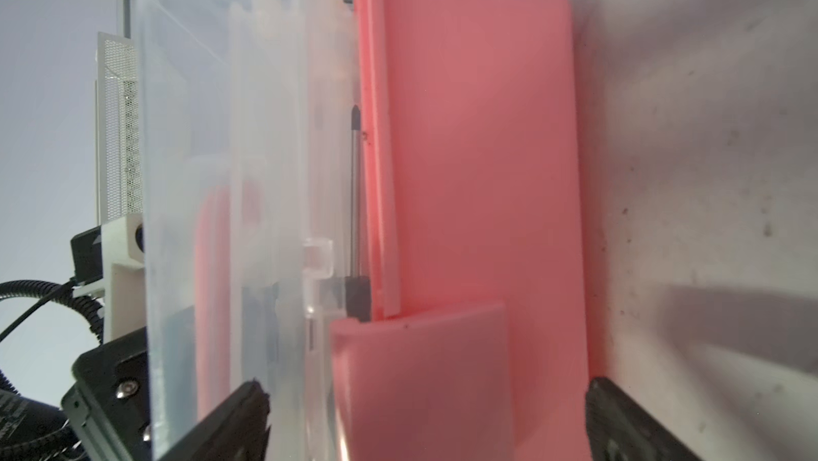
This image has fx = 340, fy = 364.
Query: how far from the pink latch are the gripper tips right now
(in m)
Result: 0.006m
